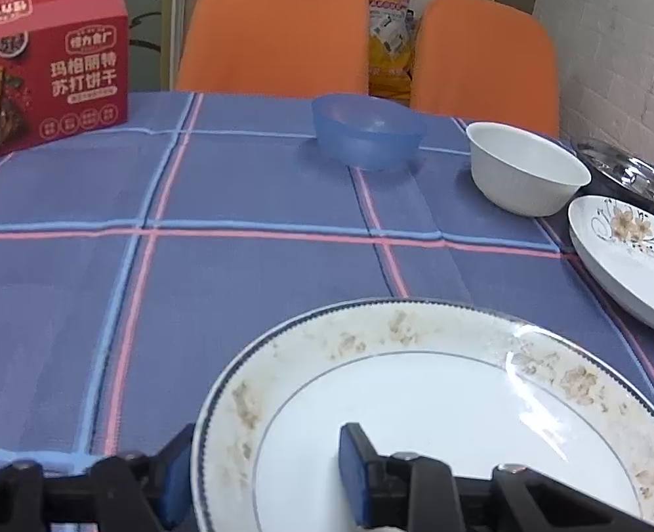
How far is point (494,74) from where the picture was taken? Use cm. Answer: 96.3 centimeters.
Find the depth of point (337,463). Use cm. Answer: 15.5 centimeters.
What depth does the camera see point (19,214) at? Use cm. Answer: 28.7 centimeters.
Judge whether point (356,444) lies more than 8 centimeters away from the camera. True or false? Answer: True.
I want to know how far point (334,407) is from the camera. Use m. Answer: 0.172 meters.
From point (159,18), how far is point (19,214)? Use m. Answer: 1.228 meters.
